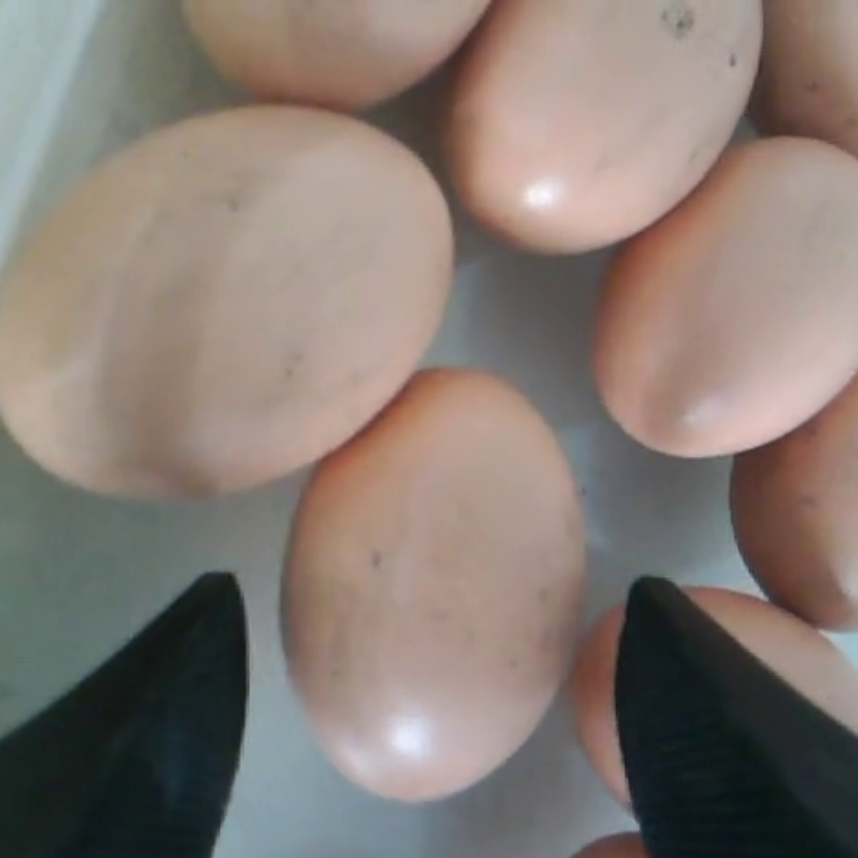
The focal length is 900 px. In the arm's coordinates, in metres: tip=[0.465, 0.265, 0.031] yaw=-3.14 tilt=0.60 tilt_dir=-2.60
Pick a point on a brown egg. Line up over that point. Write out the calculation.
Brown egg: at (226, 299)
Going straight down, the gripper lands at: (441, 637)
Gap right in the image ≈ -0.033 m
Gap up in the image ≈ 0.043 m
Image right, in the arm's axes = (cos(yaw), sin(yaw)) = (cos(-3.14), sin(-3.14)) = (-1.000, -0.002)
Image up, in the arm's axes = (-sin(yaw), cos(yaw)) = (0.002, -1.000)
Move = gap right × image right + gap up × image up = -0.033 × (-1.000, -0.002) + 0.043 × (0.002, -1.000) = (0.033, -0.043) m
New position = tip + move = (0.465, 0.265) + (0.033, -0.043) = (0.498, 0.222) m
Length of the move = √(0.033² + (-0.043)²) = 0.054 m
Lined up before moving (within 0.02 m)? 0.054 ≥ 0.02, so no
